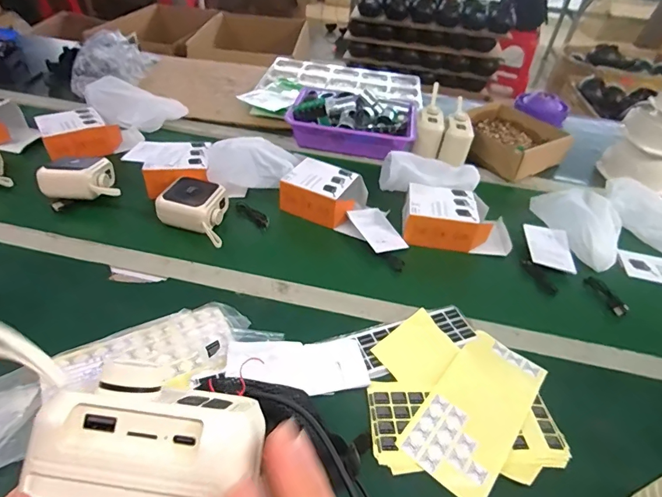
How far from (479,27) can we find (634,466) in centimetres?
232.4

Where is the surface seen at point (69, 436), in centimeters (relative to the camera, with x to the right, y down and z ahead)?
(-10.0, 7.2, 15.5)

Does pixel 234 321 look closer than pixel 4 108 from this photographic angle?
Yes

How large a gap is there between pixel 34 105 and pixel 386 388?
3.498ft

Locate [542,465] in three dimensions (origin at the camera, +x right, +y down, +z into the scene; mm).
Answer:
(216, 223, 436)

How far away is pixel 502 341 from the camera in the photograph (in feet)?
1.832

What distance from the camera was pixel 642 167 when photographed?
85.7 cm

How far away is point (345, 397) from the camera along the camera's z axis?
470 mm

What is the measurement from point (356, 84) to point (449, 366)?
0.950 meters

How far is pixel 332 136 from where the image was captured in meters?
0.880

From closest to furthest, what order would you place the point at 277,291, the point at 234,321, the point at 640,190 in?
the point at 234,321, the point at 277,291, the point at 640,190

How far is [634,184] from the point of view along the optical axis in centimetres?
75.0

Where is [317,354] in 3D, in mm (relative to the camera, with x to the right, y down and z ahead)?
(-17, 125, 490)

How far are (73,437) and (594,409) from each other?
54.0 centimetres

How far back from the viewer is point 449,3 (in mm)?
2254

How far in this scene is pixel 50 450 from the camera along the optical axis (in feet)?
0.500

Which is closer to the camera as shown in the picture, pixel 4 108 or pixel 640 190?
pixel 640 190

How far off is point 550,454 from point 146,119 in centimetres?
96.5

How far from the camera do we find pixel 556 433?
46.6 centimetres

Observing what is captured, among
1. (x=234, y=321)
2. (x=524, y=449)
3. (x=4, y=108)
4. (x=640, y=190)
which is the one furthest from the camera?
(x=4, y=108)

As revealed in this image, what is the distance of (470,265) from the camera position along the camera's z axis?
0.698 metres

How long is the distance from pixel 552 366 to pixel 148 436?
51.9cm

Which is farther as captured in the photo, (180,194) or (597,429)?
(180,194)
